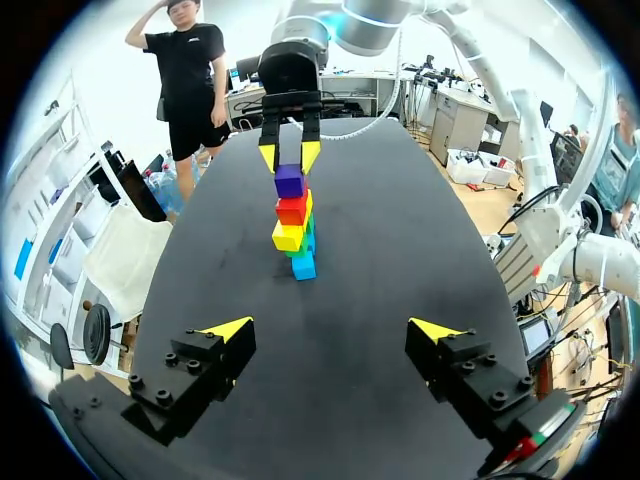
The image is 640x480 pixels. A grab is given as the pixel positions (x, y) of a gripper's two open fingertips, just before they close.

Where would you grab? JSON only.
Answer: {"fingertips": [[265, 196], [312, 192]]}

